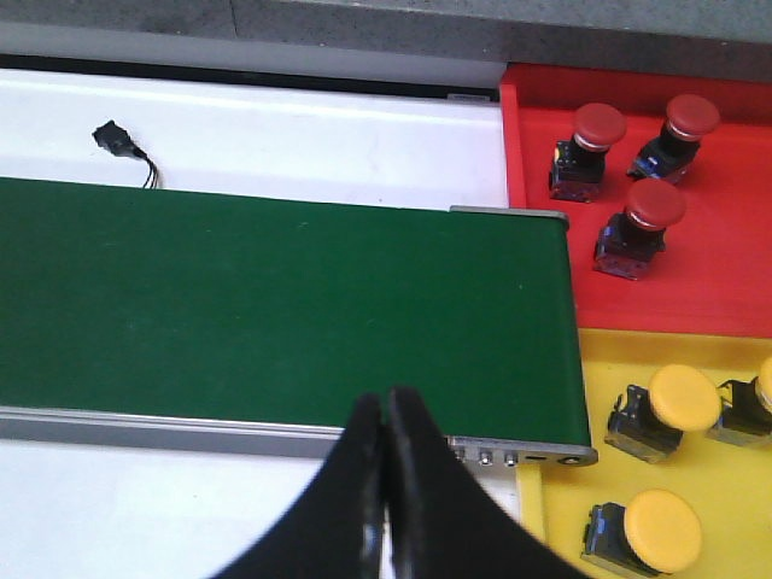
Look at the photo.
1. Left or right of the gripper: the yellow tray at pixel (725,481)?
Right
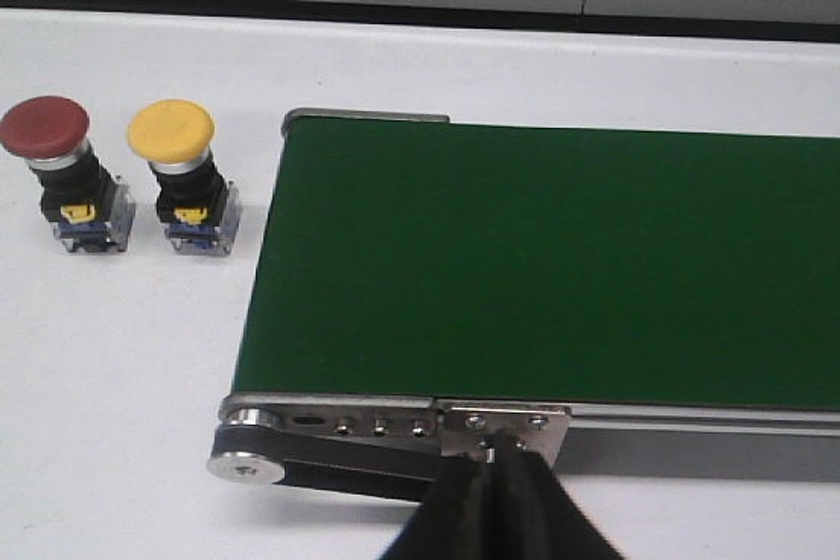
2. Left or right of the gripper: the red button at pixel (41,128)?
Left
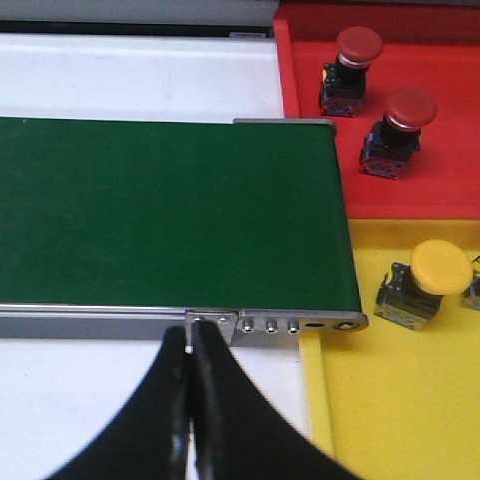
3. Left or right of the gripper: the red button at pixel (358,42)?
Right
